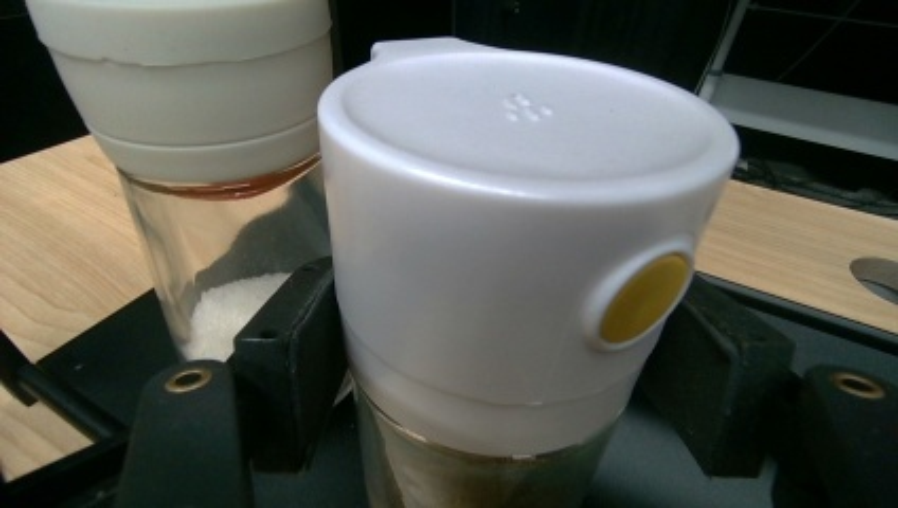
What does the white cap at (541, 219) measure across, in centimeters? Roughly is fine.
I'd estimate 4 centimeters.
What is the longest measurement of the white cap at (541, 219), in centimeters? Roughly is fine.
I'd put the white cap at (541, 219) at 6 centimeters.
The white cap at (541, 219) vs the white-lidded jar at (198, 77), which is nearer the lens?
The white cap is closest.
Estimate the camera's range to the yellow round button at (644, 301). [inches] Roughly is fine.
Looks like 2 inches.
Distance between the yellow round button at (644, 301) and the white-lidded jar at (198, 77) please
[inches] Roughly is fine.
It's about 3 inches.
